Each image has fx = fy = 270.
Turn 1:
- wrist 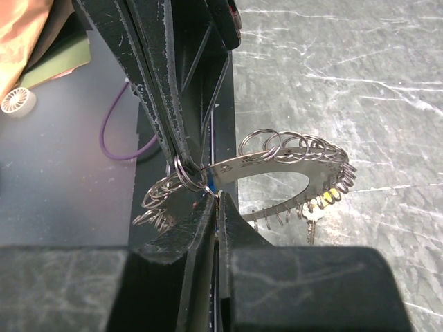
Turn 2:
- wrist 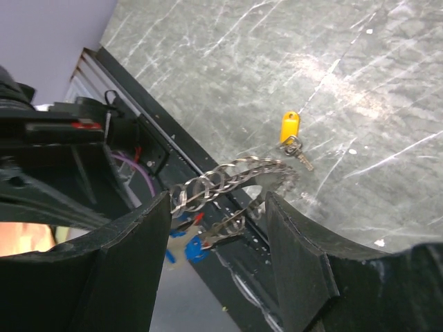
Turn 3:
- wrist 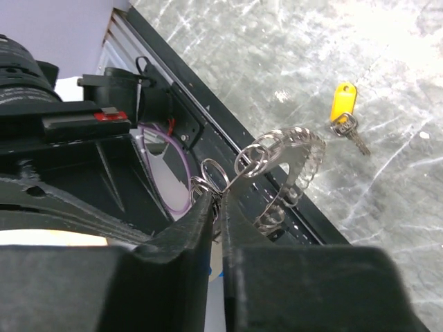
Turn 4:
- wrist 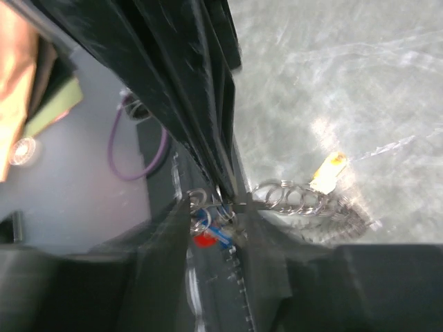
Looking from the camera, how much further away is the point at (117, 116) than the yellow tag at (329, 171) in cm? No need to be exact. 17 cm
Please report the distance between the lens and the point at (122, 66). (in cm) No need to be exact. 11 cm
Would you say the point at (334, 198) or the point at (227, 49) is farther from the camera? The point at (334, 198)
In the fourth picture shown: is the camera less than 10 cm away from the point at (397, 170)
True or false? False
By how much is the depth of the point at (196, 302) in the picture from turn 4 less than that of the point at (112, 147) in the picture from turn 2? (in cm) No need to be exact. 14 cm
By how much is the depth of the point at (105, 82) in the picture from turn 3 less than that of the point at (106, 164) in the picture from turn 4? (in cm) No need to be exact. 11 cm
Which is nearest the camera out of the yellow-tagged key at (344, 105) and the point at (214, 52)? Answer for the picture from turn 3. The yellow-tagged key at (344, 105)
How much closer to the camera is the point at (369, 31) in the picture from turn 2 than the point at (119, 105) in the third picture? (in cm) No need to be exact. 8 cm
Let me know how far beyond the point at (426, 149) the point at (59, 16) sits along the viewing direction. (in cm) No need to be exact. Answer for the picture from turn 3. 30 cm
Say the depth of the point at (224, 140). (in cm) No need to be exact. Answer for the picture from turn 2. 42 cm
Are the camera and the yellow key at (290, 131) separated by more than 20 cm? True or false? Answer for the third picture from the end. True
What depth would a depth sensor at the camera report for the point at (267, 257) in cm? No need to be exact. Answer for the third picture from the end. 37 cm
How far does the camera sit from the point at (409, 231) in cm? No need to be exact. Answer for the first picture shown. 31 cm
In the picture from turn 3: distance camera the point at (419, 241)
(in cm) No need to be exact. 27 cm
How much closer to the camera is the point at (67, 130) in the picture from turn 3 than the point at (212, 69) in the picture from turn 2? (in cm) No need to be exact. 29 cm
